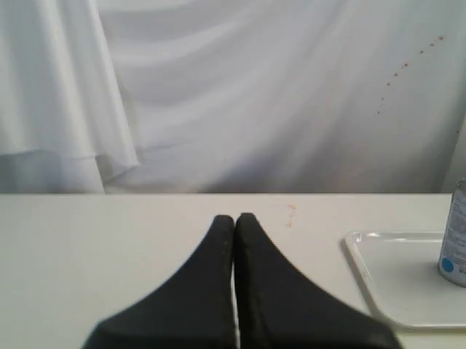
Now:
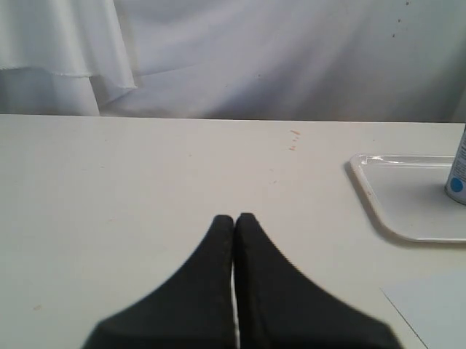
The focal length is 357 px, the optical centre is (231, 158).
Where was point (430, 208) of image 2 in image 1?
[425, 289]
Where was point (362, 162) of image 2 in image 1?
[357, 240]
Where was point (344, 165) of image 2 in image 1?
[340, 242]
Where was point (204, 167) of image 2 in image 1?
hidden
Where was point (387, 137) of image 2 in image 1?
[380, 211]
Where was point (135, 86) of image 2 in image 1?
[137, 163]
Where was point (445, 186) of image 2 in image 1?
[437, 266]
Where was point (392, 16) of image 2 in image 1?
[376, 96]
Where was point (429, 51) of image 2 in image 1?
[413, 126]
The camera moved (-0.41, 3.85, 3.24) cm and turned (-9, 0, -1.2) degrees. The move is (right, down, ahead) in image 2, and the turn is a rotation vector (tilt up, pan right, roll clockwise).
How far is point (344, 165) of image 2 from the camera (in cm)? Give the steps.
Match in image 1: (340, 242)
Lens distortion: small
Corrected for the turn = (340, 242) rotated by (9, 0, 1.2) degrees = (336, 187)
Disparity in y = 187 − 165 = 22 px
Pixels from centre = 187 − 158 = 29 px
Depth = (focal length × move down − pixels from centre × move ahead) ÷ disparity = (357 × 3.85 − 29 × 3.24) ÷ 22 = (1374.45 − 93.96) ÷ 22 = 1280.49 ÷ 22 = 58.2 cm
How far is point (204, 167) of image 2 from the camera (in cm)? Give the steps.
Match in image 1: hidden, so can't triangulate
Depth ≈ 57.2 cm
